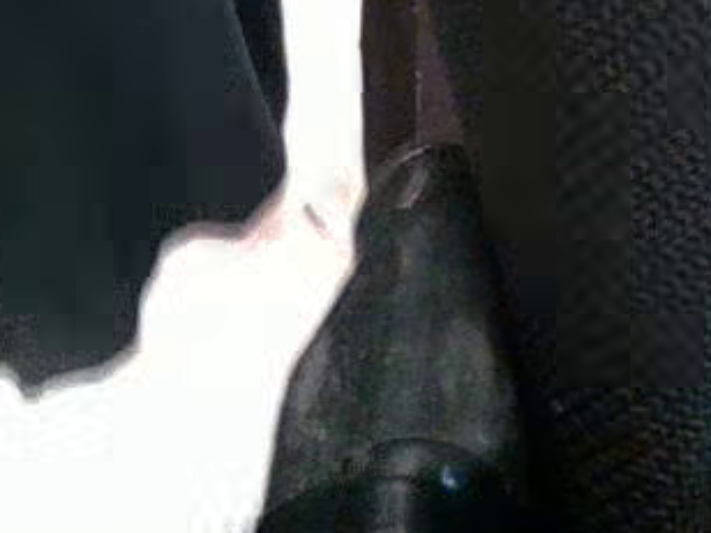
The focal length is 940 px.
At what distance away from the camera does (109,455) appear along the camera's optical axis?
0.776 meters

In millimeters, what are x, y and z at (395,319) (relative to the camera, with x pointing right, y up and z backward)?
(3, -3, -60)

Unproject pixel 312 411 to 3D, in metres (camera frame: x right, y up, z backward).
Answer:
(-0.003, -0.009, -0.059)

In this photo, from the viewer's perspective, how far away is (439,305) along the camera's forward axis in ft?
0.199

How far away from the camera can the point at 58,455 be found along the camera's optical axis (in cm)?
77.8

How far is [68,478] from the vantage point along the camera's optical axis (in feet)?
2.526

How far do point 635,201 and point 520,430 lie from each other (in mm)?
16

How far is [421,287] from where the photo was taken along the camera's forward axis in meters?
0.062

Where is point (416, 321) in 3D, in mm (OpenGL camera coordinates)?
(4, -3, -60)

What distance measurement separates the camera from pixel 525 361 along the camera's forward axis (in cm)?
6.2

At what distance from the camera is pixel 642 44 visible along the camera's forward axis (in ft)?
0.177

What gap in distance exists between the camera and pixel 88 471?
2.532 ft

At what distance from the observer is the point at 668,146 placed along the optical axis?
0.179 ft
